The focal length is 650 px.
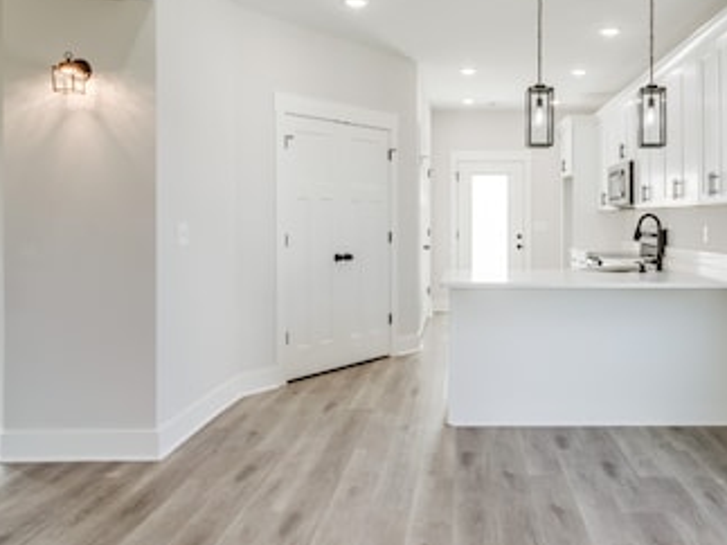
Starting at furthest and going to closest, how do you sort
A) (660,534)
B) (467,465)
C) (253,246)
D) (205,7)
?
(253,246) → (205,7) → (467,465) → (660,534)

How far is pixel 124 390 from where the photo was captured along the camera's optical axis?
3652 mm

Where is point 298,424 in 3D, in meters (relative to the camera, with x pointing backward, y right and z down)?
(-4.05, -0.35, 0.89)

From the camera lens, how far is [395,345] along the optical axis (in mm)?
5863

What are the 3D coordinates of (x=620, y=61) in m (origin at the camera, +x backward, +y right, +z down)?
(-5.39, 2.28, -1.86)

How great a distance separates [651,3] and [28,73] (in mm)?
3550

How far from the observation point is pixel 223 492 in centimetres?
313

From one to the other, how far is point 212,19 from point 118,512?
9.15ft

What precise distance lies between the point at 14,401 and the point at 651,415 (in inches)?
135

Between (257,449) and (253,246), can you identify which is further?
(253,246)

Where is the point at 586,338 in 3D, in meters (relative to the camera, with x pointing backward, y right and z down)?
(-3.72, 1.33, 0.39)

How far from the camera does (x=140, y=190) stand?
140 inches

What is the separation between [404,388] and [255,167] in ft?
6.20

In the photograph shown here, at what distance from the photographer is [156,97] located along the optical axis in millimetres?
3552

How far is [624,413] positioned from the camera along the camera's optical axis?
3704mm

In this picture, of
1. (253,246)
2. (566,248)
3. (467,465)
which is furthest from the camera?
(566,248)

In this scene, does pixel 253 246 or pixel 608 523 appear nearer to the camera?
pixel 608 523

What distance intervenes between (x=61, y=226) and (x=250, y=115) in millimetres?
1581

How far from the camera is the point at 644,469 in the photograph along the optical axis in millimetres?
3041

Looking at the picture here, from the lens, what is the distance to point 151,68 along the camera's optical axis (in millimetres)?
3534

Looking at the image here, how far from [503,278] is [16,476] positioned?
104 inches

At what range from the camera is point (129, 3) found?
11.5 feet

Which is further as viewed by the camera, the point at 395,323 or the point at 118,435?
the point at 395,323
